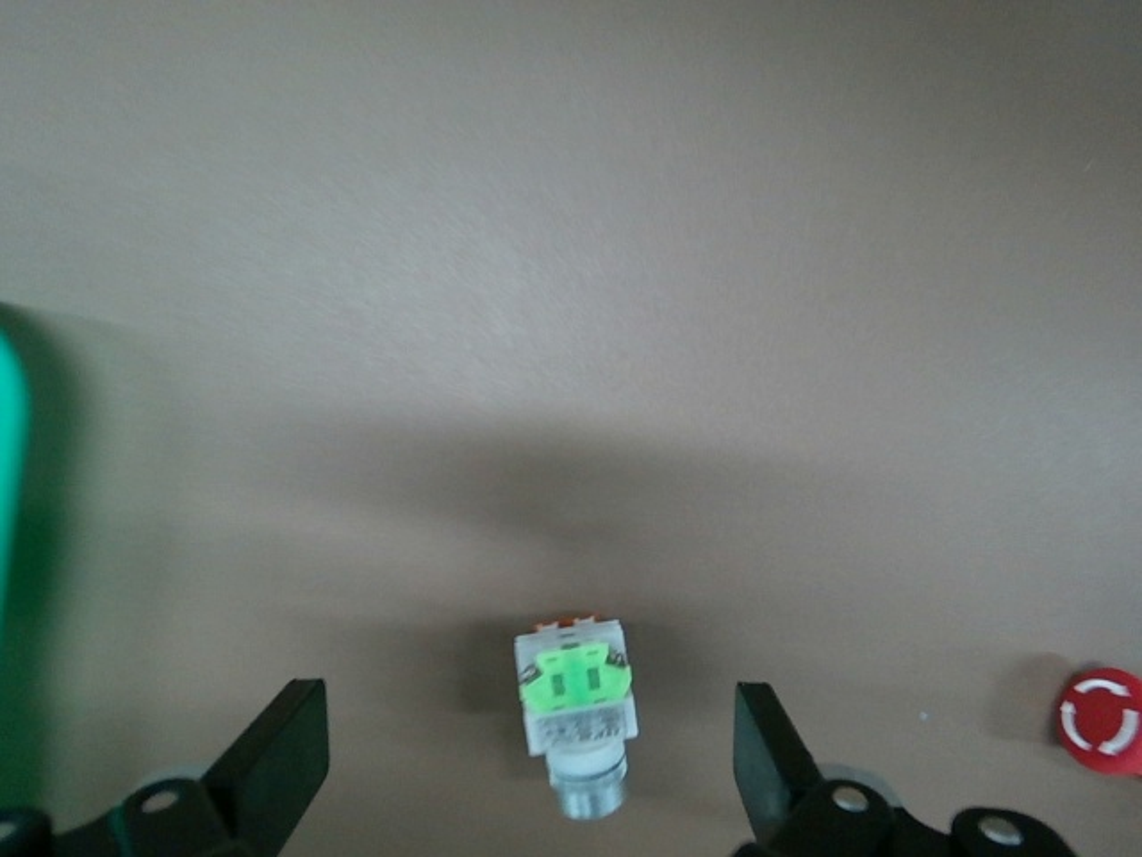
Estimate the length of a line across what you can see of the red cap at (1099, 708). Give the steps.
True size ≈ 3.9 cm
Edges: (1099, 670), (1099, 772)
Size in the image = 772 - 670 = 102 px
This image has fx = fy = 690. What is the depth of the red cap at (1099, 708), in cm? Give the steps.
Distance from the camera = focal length · true size / size in the image = 690 · 3.9 / 102 = 26.4 cm
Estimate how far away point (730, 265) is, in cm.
24.5
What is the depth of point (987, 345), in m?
0.255
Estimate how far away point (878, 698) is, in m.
0.264
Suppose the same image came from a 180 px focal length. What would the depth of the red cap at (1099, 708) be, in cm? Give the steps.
Distance from the camera = focal length · true size / size in the image = 180 · 3.9 / 102 = 6.9 cm
